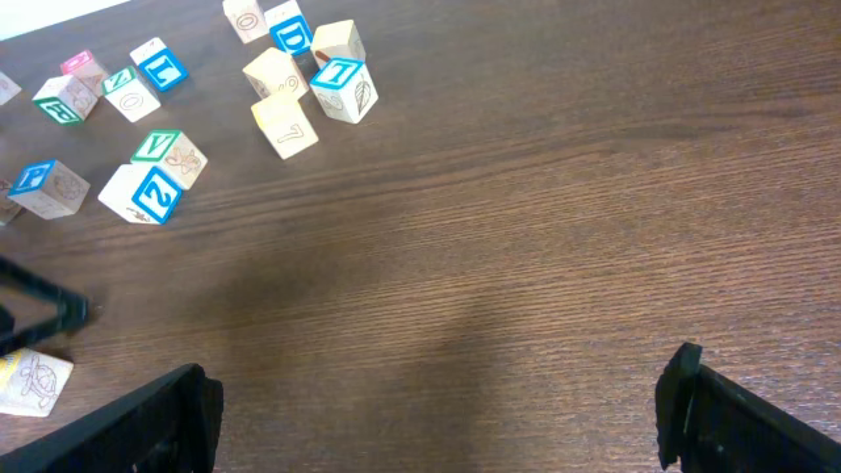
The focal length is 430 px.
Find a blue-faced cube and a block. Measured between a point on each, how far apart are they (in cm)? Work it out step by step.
Blue-faced cube: at (153, 57), depth ≈ 37.8 cm
Block: at (47, 191), depth ≈ 31.0 cm
Offset across the image ≈ 13.2 cm
Depth offset = 37.8 - 31.0 = 6.8 cm
Total distance = sqrt(offset across the image^2 + depth offset^2) = sqrt(13.2^2 + 6.8^2) = 14.8 cm
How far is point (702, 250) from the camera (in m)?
0.196
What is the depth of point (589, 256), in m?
0.208
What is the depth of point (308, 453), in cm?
19.0
